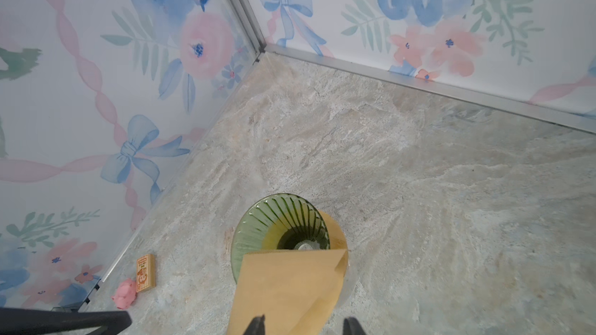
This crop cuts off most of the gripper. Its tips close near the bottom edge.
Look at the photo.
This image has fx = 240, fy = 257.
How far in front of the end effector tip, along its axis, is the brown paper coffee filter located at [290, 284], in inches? About 2.7 in
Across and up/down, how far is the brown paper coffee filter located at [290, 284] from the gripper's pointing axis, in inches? 0.3 in to the left, 1.9 in down
